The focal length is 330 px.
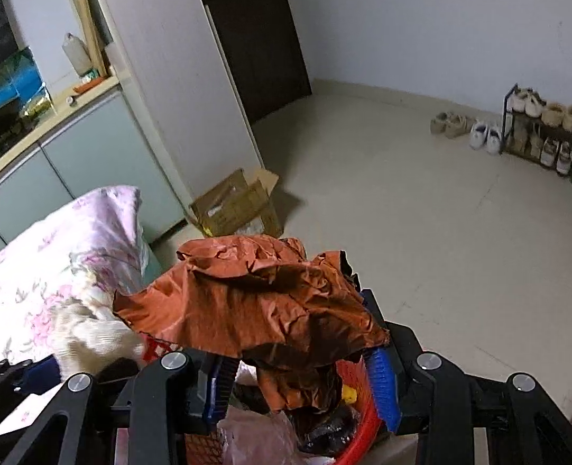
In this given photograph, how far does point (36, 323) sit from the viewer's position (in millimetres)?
278

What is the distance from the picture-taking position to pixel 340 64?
2020mm

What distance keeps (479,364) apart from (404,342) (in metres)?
0.867

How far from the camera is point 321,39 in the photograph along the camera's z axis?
1.971 metres

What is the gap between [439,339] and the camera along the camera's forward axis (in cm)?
81.7

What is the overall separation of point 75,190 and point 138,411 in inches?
51.95

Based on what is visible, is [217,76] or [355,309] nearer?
[355,309]

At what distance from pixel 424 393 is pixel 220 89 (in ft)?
3.731

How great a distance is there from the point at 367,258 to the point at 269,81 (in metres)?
1.584

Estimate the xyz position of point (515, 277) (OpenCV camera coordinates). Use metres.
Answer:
(0.736, 0.153, 0.855)

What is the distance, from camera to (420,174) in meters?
1.325

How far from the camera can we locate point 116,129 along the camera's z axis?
3.616 feet

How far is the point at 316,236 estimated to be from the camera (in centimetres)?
123.8

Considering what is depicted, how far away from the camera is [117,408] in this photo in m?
0.066

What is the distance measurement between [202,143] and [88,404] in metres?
1.120

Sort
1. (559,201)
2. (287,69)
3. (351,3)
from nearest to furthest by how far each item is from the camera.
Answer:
(559,201), (351,3), (287,69)

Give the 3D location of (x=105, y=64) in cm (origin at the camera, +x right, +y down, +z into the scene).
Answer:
(-69.4, -62.4, 97.7)

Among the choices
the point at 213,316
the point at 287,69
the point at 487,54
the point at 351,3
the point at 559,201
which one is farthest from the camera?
the point at 287,69

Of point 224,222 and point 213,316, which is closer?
point 213,316

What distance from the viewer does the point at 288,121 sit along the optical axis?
6.696 ft

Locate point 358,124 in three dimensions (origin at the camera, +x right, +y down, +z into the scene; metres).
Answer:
(0.416, -0.626, 1.788)

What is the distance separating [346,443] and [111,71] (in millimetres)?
1310

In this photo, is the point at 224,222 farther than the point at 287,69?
No
